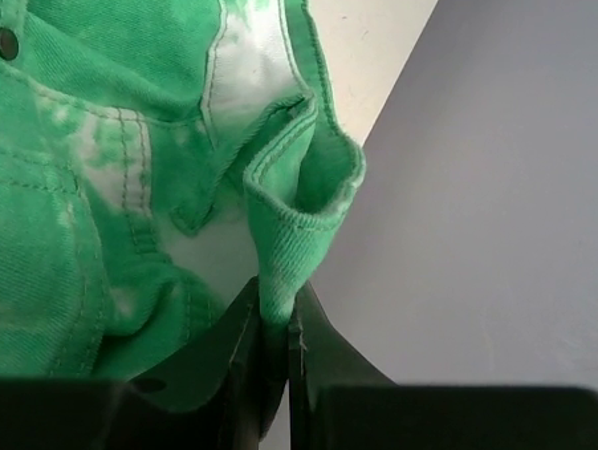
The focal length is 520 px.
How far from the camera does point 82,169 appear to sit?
0.178 meters

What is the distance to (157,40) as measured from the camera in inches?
7.49

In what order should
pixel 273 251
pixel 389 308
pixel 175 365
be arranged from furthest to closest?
pixel 389 308
pixel 273 251
pixel 175 365

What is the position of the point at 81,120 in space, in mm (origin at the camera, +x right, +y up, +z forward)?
(-75, 36, 180)

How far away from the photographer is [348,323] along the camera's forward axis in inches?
15.12

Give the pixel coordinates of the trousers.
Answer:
[36,144]

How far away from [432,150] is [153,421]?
37.2 cm

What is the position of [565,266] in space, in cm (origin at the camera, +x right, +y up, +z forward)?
(16.5, -2.6, 31.9)

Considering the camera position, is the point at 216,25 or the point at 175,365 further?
the point at 216,25

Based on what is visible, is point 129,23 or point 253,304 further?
point 129,23

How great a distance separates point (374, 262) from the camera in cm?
38.7

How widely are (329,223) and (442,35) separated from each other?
1.111ft

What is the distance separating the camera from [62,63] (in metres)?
0.174

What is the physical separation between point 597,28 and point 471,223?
0.515 ft

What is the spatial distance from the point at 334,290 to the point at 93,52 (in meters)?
0.262

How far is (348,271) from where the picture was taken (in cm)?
39.6

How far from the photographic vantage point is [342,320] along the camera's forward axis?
1.271ft

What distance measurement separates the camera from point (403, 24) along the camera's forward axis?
356 mm
